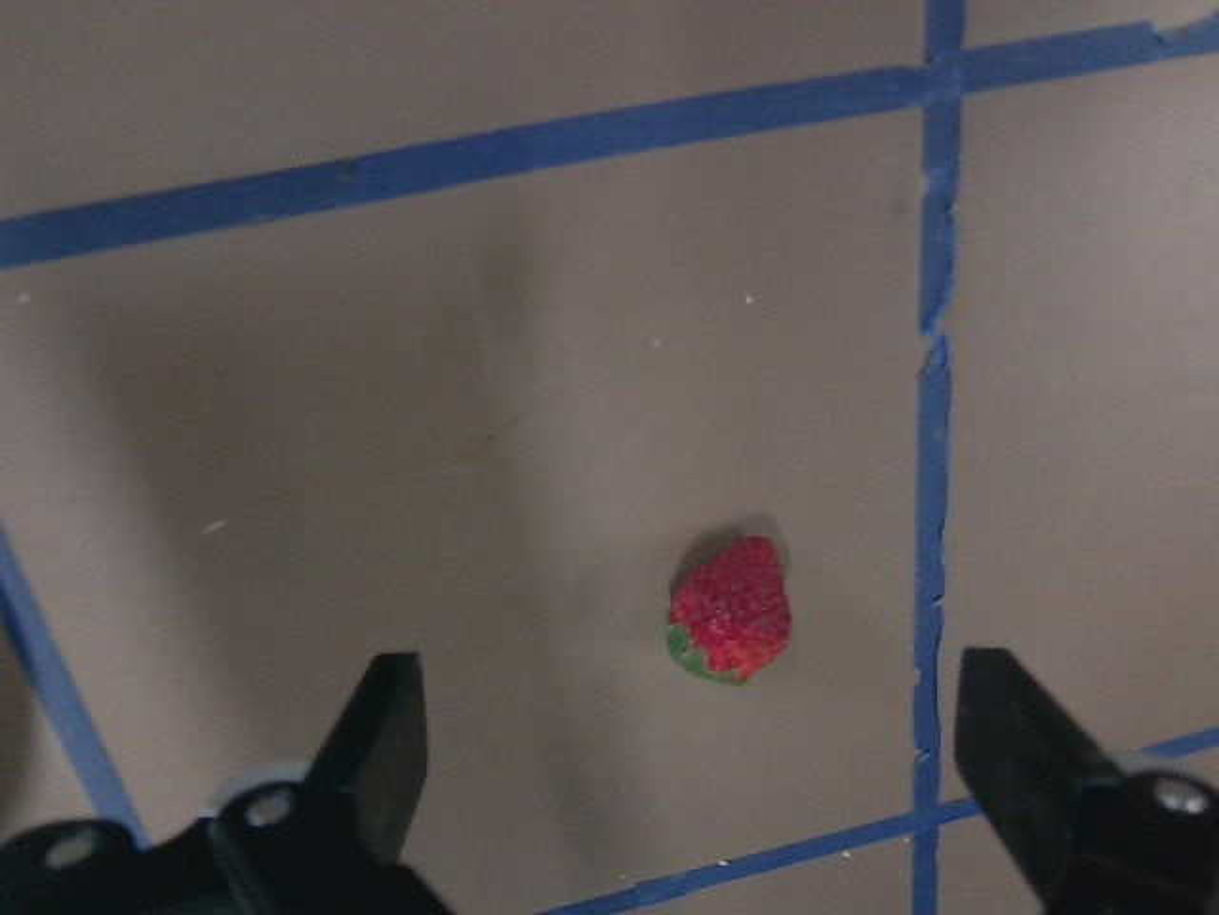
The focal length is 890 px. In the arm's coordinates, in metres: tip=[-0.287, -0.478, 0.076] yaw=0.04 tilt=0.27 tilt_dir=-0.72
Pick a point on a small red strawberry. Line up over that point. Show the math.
Small red strawberry: pixel (730, 614)
Going straight down, the gripper lands at: (612, 485)
Error right in the image ≈ 0.026 m
Error up in the image ≈ -0.028 m
Image right, in the arm's axes = (cos(yaw), sin(yaw)) = (cos(0.04), sin(0.04)) = (0.999, 0.040)
Image up, in the arm's axes = (-sin(yaw), cos(yaw)) = (-0.040, 0.999)
Move = error right × image right + error up × image up = 0.026 × (0.999, 0.040) + (-0.028) × (-0.040, 0.999) = (0.027, -0.027) m
Target = tip + move = (-0.287, -0.478) + (0.027, -0.027) = (-0.260, -0.505) m
Distance to move = √(0.027² + (-0.027)²) = 0.038 m
Lined up already (within 0.02 m)? 0.038 ≥ 0.02, so no
